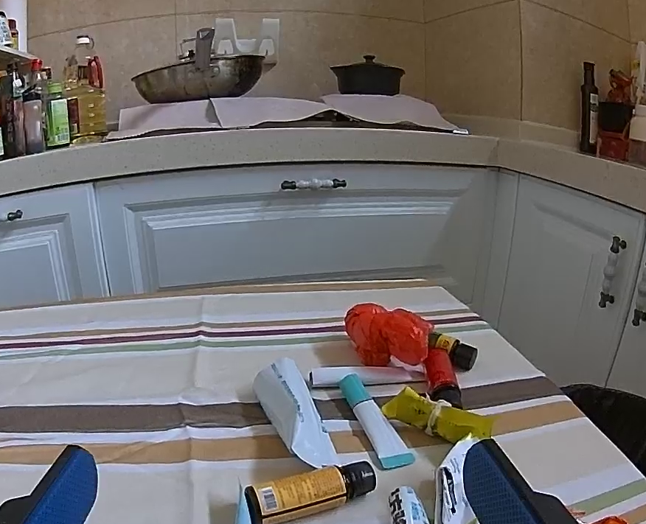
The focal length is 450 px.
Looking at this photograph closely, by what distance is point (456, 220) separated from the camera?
0.94 m

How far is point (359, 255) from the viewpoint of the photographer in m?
0.90

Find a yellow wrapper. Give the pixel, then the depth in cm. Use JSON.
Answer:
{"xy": [433, 416], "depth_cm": 27.9}

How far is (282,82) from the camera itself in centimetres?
128.5

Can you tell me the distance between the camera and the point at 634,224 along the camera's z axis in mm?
587

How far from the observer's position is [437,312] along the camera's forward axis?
483mm

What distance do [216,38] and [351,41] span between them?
1.373 ft

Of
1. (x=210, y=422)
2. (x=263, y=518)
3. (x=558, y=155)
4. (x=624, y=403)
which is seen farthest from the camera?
(x=558, y=155)

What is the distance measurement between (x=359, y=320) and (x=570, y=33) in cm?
105.6

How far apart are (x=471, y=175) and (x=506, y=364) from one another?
61.8cm

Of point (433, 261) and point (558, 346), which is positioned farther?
point (433, 261)

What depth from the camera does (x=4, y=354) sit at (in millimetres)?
365

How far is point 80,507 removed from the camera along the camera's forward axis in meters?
0.09

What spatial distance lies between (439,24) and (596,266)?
3.093ft

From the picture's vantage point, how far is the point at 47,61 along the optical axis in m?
1.07

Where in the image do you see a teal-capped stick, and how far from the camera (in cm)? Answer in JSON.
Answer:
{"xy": [374, 430], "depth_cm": 28.0}

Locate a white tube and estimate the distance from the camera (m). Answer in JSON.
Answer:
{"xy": [289, 412], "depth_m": 0.269}

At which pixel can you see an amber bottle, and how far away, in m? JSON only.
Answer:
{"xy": [307, 494], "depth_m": 0.212}

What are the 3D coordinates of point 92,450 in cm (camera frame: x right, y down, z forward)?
(-15.3, 12.3, 25.4)

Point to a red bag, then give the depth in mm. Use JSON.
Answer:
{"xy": [377, 331], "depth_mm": 358}

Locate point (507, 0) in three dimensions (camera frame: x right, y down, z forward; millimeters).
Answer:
(470, -665, 928)

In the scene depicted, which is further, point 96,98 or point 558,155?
point 96,98
